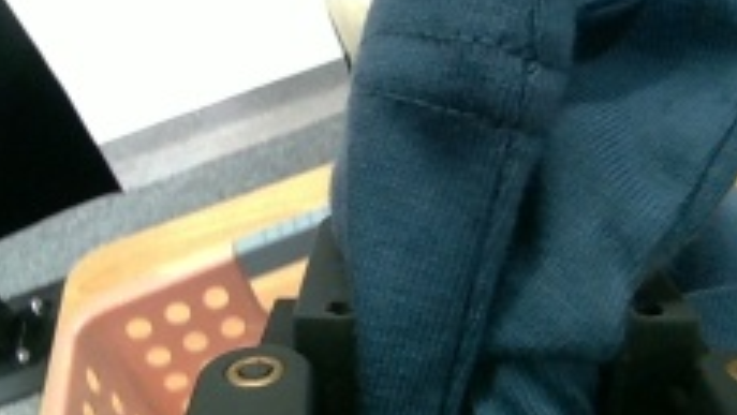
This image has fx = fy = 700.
For this photo, is the bunched blue cloth at (561, 156) or pixel (326, 56) closer to the camera?
Answer:
the bunched blue cloth at (561, 156)
Is pixel (439, 278) or is pixel (175, 62) the farther one from the camera?
Answer:
pixel (175, 62)
Which is farther out, pixel (226, 233) or pixel (709, 4)?
Answer:
pixel (226, 233)
